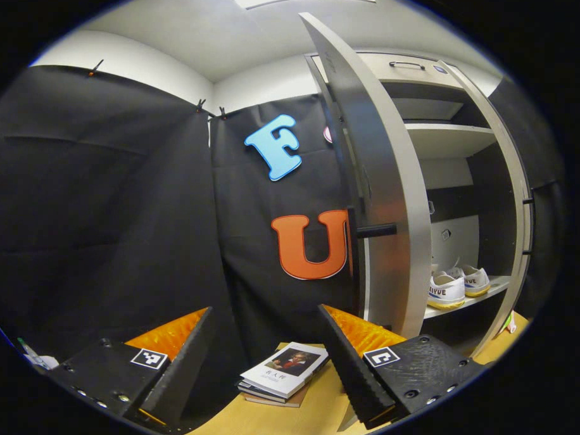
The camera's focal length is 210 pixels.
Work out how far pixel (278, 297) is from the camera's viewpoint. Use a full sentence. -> Pixel (278, 297) appears at a camera distance of 791 mm.
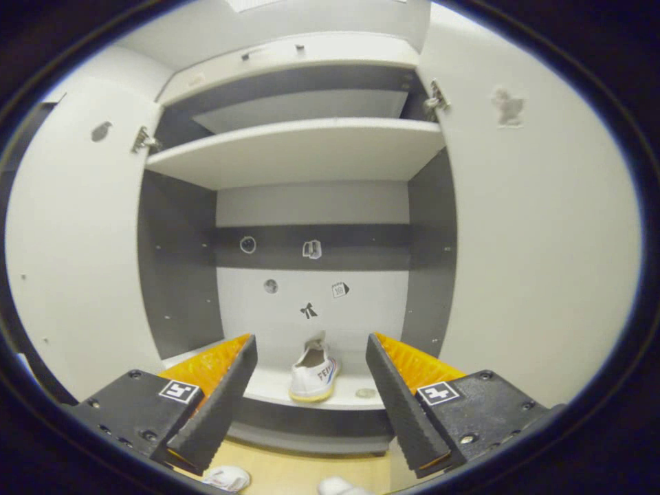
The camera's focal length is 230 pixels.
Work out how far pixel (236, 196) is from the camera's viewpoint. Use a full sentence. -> Pixel (236, 196) appears at a camera distance of 520 mm.
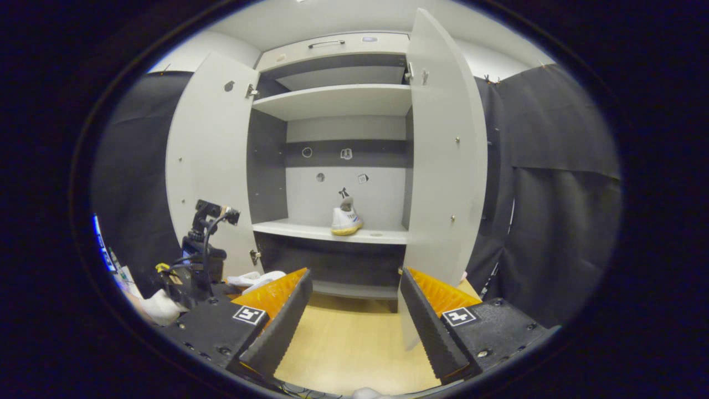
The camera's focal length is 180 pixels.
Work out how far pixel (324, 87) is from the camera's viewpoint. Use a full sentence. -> Pixel (324, 87) appears at a camera distance of 374 mm.
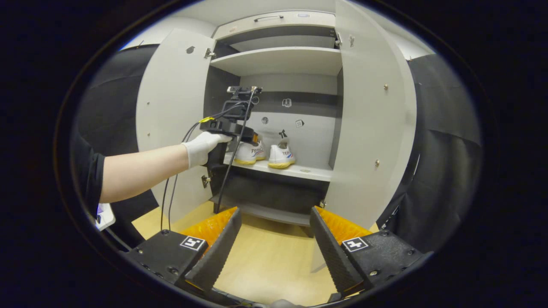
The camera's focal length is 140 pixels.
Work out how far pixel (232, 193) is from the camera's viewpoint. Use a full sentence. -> Pixel (232, 193) appears at a camera distance of 580 mm.
